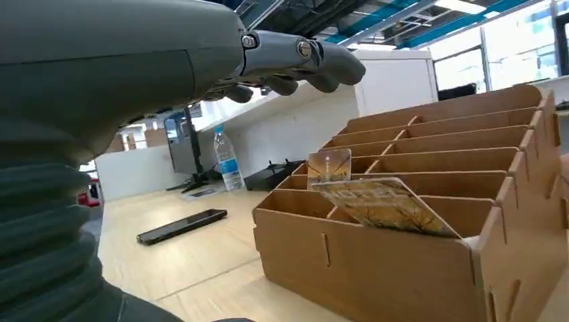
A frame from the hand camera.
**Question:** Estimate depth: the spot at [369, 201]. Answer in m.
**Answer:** 0.149 m

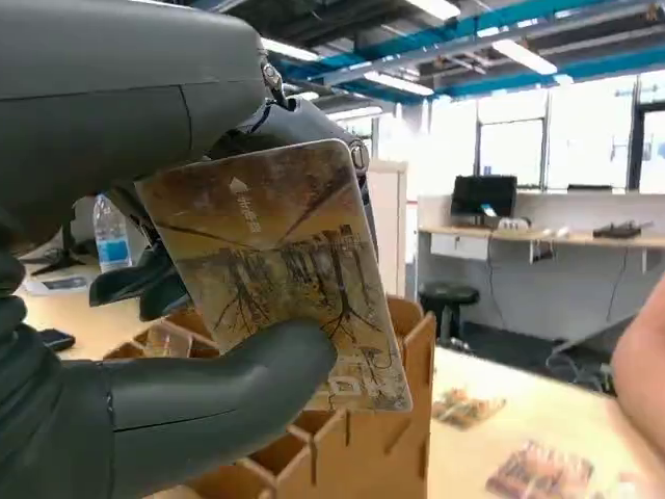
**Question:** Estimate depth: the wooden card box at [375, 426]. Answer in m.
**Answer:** 0.230 m

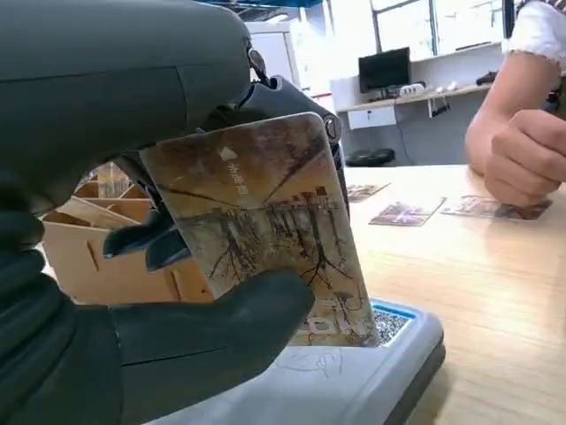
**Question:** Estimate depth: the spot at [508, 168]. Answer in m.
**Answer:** 0.281 m

